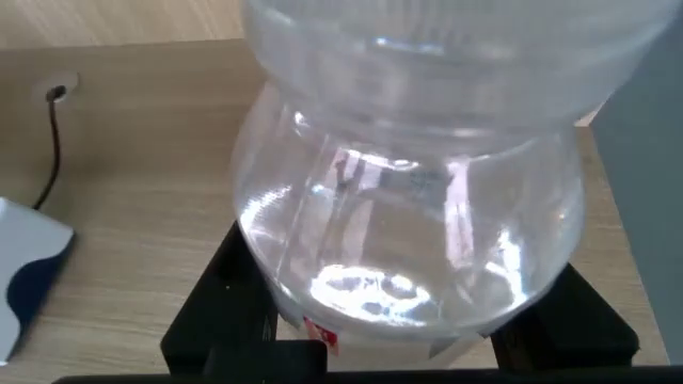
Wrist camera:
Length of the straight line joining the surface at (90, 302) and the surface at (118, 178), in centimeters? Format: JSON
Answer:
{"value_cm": 11.1}
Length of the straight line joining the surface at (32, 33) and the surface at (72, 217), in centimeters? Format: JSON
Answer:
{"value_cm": 29.1}
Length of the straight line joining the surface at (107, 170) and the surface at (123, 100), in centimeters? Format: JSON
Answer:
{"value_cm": 9.2}
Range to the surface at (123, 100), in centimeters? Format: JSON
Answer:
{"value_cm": 36.6}
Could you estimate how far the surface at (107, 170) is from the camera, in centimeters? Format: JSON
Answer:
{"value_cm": 31.8}
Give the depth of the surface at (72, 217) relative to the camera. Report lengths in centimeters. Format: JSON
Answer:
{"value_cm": 29.5}
